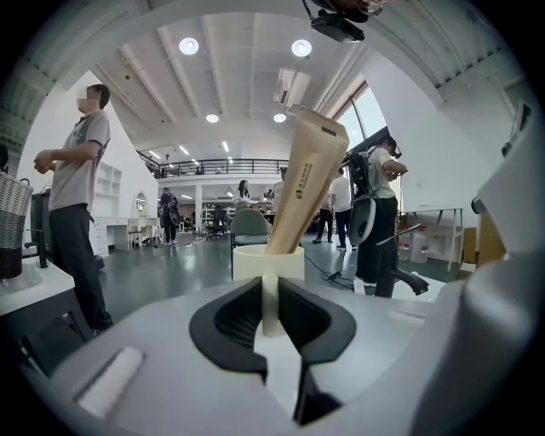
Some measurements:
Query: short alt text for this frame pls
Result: Gripper at a tan tube in a cup
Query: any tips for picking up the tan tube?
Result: Grip it gently so it doesn't get squeezed, and lift it along its lean so the cup doesn't tip.
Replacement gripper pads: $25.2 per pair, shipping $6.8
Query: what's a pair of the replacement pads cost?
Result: A pair of replacement gripper pads costs $25.2.
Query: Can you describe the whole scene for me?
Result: A fisheye view shows black gripper jaws in front of a cream cup with a tan tube leaning in it, on a pale table. Behind it is a large white hall with ceiling lights, a railed upper level and several people standing around. A white brush-like item lies at the lower left of the table.
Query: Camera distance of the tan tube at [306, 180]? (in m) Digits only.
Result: 0.10
